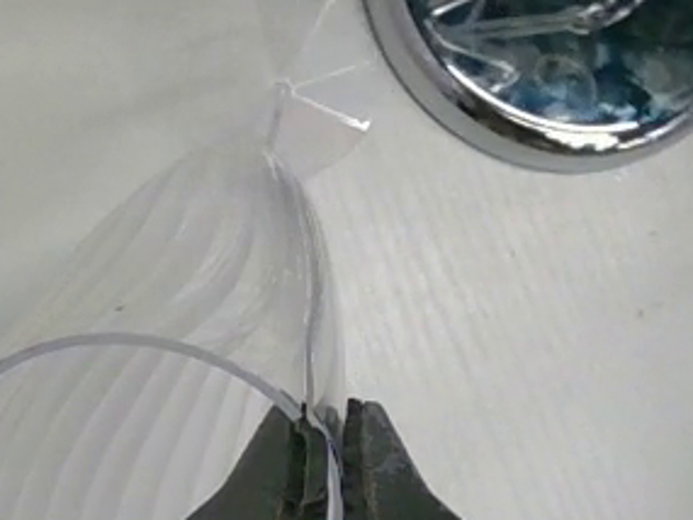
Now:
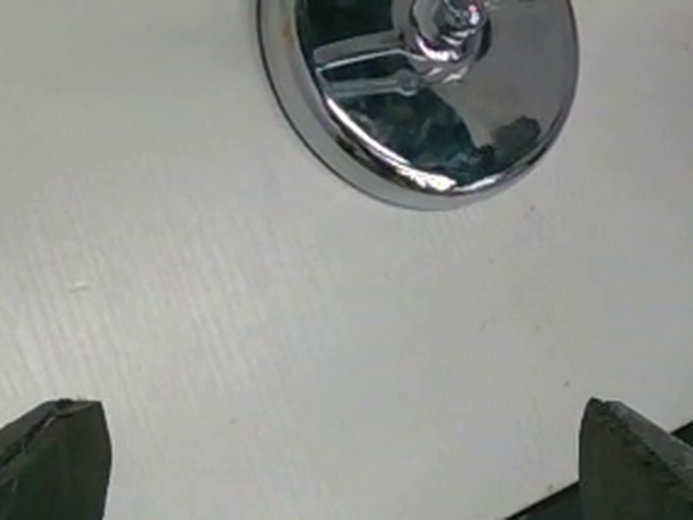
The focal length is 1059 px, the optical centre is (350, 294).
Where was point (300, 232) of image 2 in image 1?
[404, 203]
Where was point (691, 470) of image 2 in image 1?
on the gripper
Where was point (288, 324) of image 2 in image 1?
[386, 312]
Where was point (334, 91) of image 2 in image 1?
[444, 38]
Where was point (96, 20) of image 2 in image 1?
out of view
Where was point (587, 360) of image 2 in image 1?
out of view
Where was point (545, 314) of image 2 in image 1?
out of view
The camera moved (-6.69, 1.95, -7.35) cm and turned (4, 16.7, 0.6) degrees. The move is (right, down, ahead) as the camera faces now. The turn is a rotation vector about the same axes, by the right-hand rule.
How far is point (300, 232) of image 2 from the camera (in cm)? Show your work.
In image 1: (404, 203)
Lens distortion: small
Without the rotation = (404, 203) rotated by (-4, -16.7, -0.6) degrees = (90, 277)
Disparity in x = 90 - 300 = -210 px
Pixels from centre = 90 - 350 = -260 px
Depth = (focal length × move right - pixels from centre × move ahead) / disparity = (1059 × (-6.69) - (-260) × (-7.35)) / (-210) = (-7084.71 - 1911) / (-210) = -8995.71 / (-210) = 42.8 cm
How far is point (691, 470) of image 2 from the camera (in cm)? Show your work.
In image 1: it moves with the camera, so can't triangulate
Depth ≈ 11.1 cm
